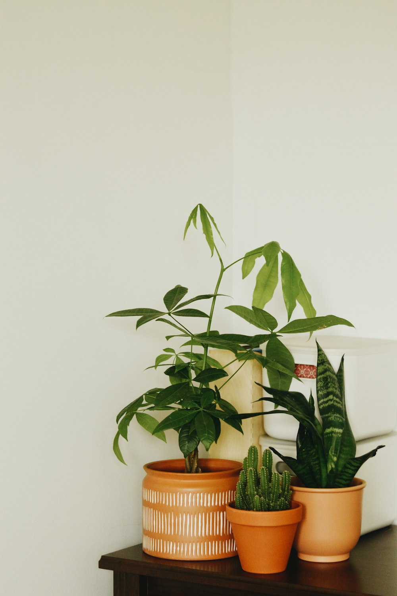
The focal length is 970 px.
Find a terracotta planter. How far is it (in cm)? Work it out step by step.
Location: (188, 510)
Edges: (178, 559), (201, 460)
Size in the image = √((201 - 178)² + (559 - 460)²) = 102 px
True size ≈ 16.2 cm
Depth = focal length · true size / size in the image = 970 · 16.2 / 102 = 154.1 cm
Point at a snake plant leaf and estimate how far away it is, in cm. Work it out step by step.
Location: (329, 409)
Edges: (316, 342), (331, 480)
Size in the image = √((331 - 316)² + (480 - 342)²) = 139 px
True size ≈ 22.3 cm
Depth = focal length · true size / size in the image = 970 · 22.3 / 139 = 155.6 cm
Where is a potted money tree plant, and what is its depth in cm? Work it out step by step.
Location: (203, 402)
Edges: (164, 557), (248, 252)
Size in the image = √((248 - 164)² + (557 - 252)²) = 316 px
True size ≈ 50.6 cm
Depth = focal length · true size / size in the image = 970 · 50.6 / 316 = 155.3 cm
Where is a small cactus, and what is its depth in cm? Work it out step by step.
Location: (262, 485)
Edges: (248, 449), (272, 510)
Size in the image = √((272 - 248)² + (510 - 449)²) = 66 px
True size ≈ 10.2 cm
Depth = focal length · true size / size in the image = 970 · 10.2 / 66 = 149.9 cm
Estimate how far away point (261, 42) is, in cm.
201.6
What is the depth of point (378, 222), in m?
1.840
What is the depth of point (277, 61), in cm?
199.3
